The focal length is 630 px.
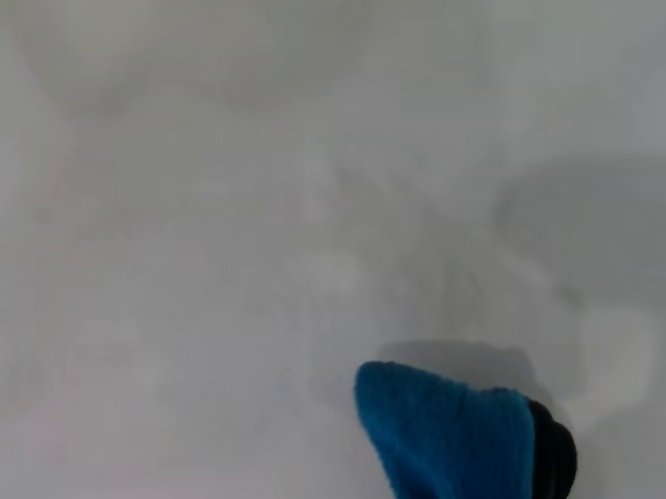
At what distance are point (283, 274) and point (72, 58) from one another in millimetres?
110

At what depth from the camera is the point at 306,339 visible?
0.216 m

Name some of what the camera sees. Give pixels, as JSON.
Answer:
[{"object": "rag", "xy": [446, 431]}]

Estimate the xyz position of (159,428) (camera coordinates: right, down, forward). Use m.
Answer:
(-0.062, 0.061, 0.218)

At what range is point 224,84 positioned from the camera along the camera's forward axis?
22.8 centimetres

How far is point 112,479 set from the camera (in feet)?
0.713

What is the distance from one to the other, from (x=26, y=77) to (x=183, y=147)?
0.205ft

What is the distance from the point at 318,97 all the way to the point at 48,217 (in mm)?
105

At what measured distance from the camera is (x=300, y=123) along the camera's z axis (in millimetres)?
226

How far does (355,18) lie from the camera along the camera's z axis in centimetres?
22.7

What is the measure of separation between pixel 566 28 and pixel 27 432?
23.4 cm

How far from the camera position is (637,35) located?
8.83 inches

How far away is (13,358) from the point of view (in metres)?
0.220

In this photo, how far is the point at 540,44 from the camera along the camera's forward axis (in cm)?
22.4

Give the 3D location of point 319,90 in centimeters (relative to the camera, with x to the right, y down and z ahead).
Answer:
(-0.7, -5.8, 22.7)
